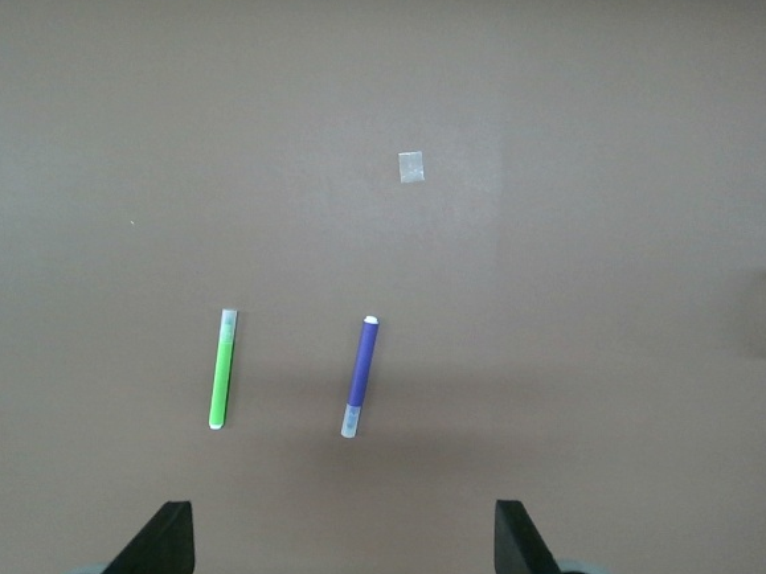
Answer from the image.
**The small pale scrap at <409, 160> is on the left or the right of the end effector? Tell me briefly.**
Right, no doubt.

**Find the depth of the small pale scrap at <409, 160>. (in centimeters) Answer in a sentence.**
I'd estimate 52.4 cm.

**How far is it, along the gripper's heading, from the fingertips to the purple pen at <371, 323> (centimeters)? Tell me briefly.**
About 37.6 cm along the axis.

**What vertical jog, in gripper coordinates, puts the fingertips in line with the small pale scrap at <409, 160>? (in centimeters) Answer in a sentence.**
Move 19.2 cm up.

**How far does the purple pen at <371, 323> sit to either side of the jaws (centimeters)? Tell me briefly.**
Just about 0.3 cm right.

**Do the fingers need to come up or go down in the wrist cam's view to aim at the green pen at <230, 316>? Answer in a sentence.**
Move up in the image.

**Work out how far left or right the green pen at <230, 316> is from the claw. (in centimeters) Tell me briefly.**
Close to 14.7 cm left.

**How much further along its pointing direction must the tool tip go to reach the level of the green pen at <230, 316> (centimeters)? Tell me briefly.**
39.0 cm in the pointing direction.

